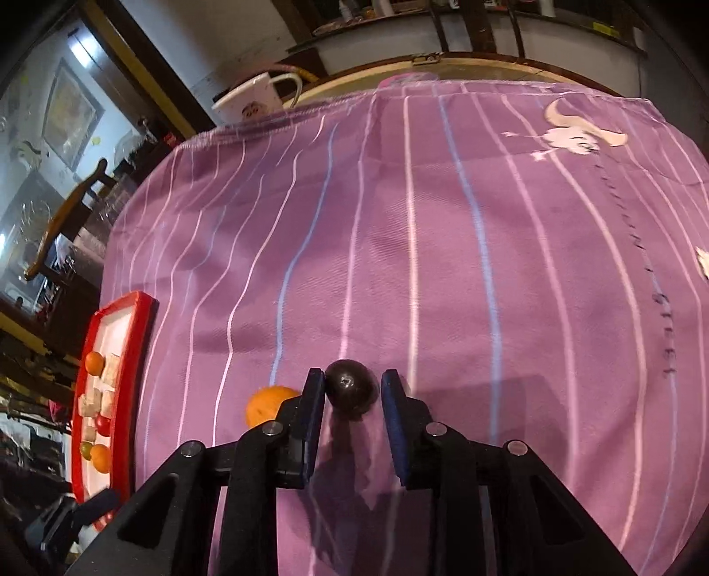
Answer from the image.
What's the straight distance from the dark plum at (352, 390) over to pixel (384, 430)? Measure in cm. 2.8
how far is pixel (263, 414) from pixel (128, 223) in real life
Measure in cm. 44.2
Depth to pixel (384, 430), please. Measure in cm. 12.6
